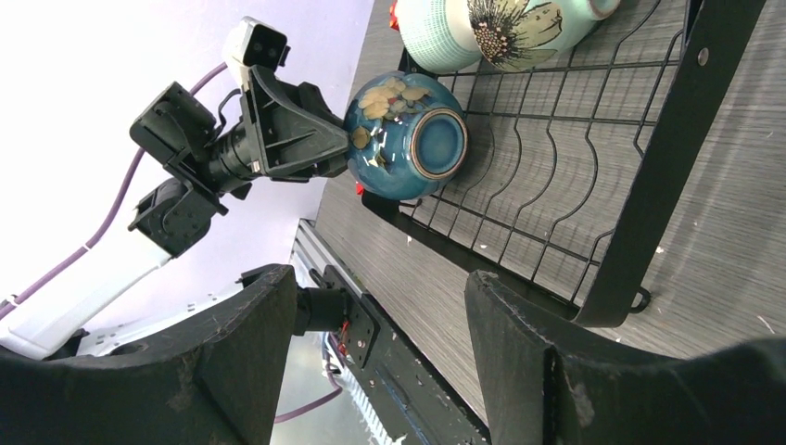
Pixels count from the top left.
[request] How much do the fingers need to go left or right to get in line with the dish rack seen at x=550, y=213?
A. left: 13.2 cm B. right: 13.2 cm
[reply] B
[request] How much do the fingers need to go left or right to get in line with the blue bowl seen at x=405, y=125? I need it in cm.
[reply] Right: 1.8 cm
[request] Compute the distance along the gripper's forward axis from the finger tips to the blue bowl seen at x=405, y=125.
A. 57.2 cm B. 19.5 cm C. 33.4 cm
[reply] B
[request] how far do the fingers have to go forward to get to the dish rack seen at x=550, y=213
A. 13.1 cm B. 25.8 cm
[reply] A
